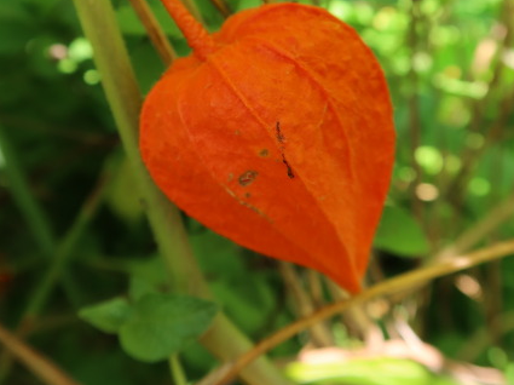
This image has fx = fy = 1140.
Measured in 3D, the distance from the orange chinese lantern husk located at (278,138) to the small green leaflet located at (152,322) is 0.055 metres.
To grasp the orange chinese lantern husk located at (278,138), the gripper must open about 0.049 metres.
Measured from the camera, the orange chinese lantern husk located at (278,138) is 0.222 metres away.
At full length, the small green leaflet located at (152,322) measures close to 0.028 metres.
